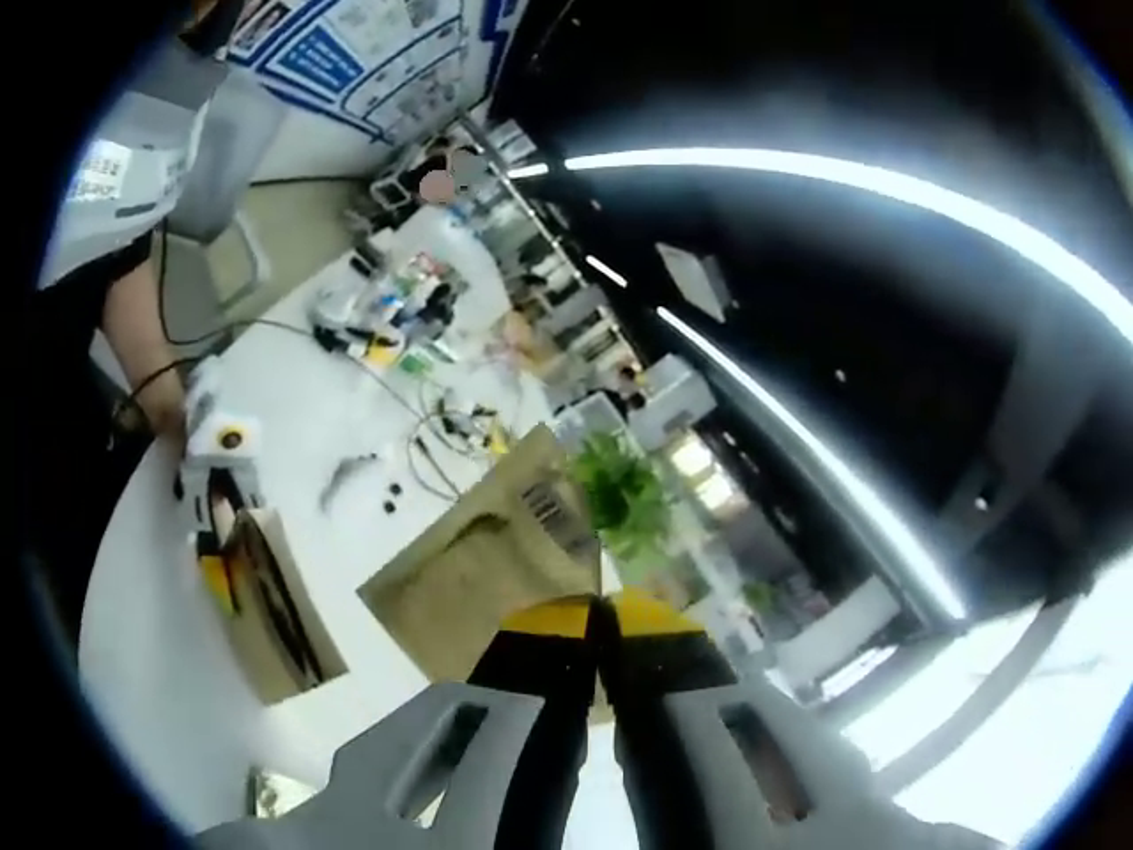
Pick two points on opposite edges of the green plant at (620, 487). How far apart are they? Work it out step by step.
True size ≈ 34.0 cm
Opposite edges: (600, 434), (649, 558)
Apparent size = √((649 - 600)² + (558 - 434)²) = 133 px
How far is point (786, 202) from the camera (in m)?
2.009
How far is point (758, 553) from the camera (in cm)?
485.0
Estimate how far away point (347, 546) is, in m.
0.386
